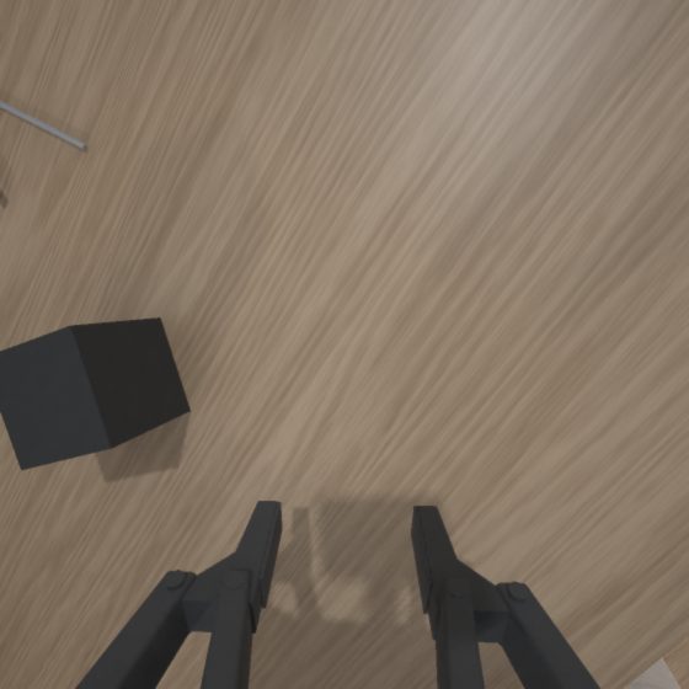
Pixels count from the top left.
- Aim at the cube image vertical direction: up
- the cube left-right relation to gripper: left
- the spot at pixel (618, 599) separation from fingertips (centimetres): 11.8
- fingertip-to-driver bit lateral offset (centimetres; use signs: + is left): +14.6
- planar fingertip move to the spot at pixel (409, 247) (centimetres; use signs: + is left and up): [-2.3, +7.8]
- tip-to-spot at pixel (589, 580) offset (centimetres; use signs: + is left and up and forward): [-9.6, -4.4, +1.2]
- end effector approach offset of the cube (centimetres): 2.6
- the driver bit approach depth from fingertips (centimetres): 11.0
